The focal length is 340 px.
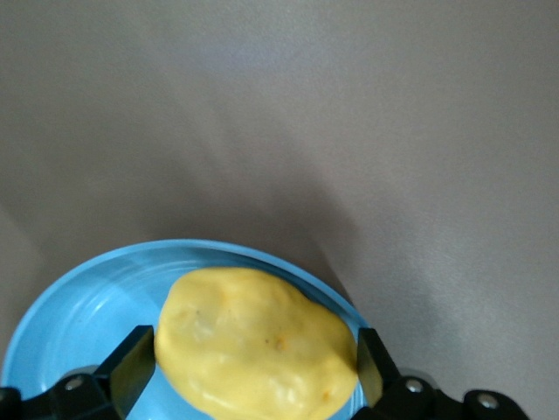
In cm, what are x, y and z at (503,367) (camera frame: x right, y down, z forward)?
(11.9, 8.4, 18.0)

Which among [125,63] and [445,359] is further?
[445,359]

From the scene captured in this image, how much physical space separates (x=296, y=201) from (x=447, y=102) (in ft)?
0.274

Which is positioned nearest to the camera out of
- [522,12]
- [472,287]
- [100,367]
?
[100,367]

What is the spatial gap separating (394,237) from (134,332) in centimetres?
12.6

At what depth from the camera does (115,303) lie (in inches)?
6.65

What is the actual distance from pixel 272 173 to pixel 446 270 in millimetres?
101

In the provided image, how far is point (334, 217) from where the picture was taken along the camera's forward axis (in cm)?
16.7

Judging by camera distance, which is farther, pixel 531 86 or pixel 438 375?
pixel 438 375

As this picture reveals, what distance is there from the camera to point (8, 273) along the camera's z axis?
0.182m

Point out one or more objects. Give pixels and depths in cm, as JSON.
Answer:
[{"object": "light-blue plate", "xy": [79, 332], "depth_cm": 17.3}, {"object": "yellow potato", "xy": [258, 346], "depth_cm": 12.5}]

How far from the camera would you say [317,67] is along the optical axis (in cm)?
15.4

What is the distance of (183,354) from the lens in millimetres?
126

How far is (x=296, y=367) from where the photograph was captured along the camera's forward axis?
0.410ft

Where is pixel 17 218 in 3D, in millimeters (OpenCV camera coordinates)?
(-139, 4, 175)

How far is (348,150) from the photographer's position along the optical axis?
0.529 ft

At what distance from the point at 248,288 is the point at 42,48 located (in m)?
0.148

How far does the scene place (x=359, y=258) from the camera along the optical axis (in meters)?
0.171
